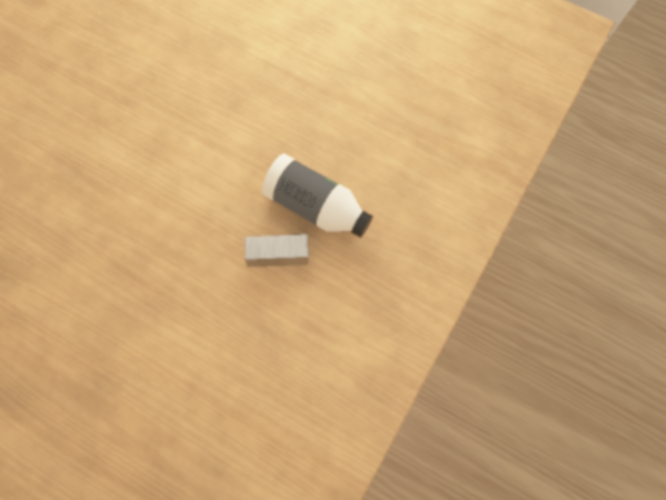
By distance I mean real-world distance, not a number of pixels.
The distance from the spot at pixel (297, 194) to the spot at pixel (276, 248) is 6.6 centimeters.
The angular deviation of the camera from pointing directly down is 22°.
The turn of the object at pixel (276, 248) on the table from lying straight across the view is 4°.
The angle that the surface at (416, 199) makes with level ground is 0°.
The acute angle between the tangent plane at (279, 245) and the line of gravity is 90°.
